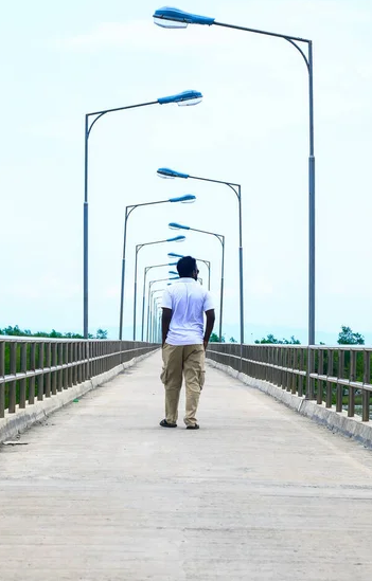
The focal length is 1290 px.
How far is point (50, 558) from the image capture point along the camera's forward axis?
6892 millimetres

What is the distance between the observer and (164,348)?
1605 cm

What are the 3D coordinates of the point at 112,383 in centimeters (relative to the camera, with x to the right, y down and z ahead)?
(-187, 239, 3314)

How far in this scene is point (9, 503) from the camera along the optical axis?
891 cm

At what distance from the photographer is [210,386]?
31.9 metres

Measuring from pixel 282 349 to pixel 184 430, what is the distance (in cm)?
1080

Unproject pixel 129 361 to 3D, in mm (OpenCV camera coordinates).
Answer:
(-2434, 3076, 56020)

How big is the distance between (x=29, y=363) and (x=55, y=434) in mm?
1814

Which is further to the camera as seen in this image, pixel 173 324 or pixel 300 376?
pixel 300 376

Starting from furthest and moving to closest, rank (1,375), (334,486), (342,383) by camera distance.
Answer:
(342,383) > (1,375) > (334,486)

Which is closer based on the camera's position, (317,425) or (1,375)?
(1,375)

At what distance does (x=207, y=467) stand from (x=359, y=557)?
4269mm

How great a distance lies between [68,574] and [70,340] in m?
17.0

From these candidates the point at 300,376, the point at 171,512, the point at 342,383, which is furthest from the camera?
the point at 300,376

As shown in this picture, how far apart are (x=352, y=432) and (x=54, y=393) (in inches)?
244

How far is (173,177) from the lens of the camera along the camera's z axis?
120ft

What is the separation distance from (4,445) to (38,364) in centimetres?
436

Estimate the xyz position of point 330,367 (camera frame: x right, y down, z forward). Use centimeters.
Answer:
(202, 108, 1811)

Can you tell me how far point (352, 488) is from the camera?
10219 millimetres

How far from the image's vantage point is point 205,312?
16.4 metres

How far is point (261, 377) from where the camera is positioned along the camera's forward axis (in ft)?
104

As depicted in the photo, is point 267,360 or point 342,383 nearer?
point 342,383

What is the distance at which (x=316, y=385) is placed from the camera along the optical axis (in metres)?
20.7
